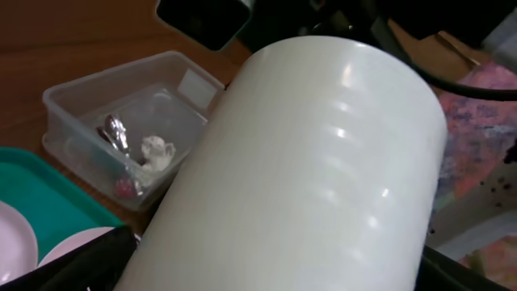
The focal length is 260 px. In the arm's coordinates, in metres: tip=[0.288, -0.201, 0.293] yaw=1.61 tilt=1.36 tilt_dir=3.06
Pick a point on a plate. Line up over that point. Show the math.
Plate: pixel (18, 242)
Going straight down, the gripper lands at: (256, 239)
Error right in the image ~ -0.135 m
Error up in the image ~ 0.098 m
Image right, in the arm's axes = (cos(yaw), sin(yaw)) = (cos(1.61), sin(1.61)) = (-0.039, 0.999)
Image up, in the arm's axes = (-sin(yaw), cos(yaw)) = (-0.999, -0.039)
Move = error right * image right + error up * image up = -0.135 * (-0.039, 0.999) + 0.098 * (-0.999, -0.039) = (-0.093, -0.139) m
Target = tip + move = (0.288, -0.201) + (-0.093, -0.139) = (0.195, -0.340) m
Length of the move = sqrt((-0.093)**2 + (-0.139)**2) = 0.167 m
Lined up already (within 0.02 m)? 0.167 >= 0.02, so no
